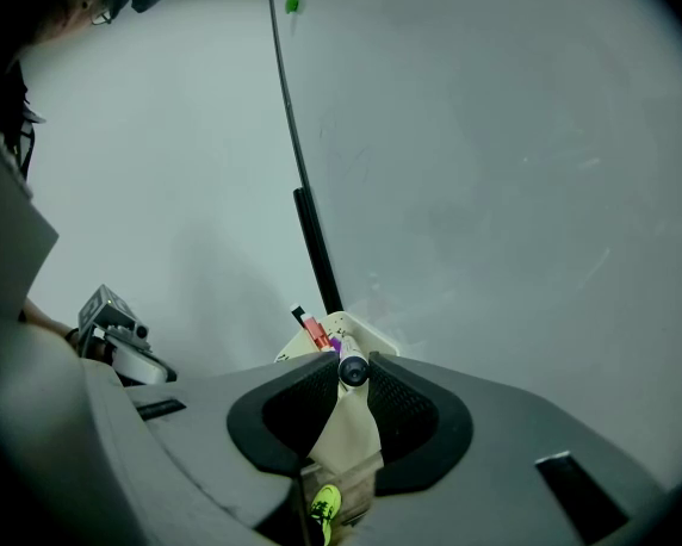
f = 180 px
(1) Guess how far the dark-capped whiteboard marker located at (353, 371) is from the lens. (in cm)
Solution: 9.9 centimetres or so.
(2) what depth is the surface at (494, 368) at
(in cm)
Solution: Maybe 5.8 centimetres.
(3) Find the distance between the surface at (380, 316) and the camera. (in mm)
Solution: Close to 141 millimetres.
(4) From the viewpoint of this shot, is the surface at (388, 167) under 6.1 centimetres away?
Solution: no
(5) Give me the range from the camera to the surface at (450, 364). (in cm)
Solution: That's 8.4 centimetres.
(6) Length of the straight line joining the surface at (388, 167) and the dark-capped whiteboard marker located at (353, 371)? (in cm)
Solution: Straight line: 11.3 centimetres.
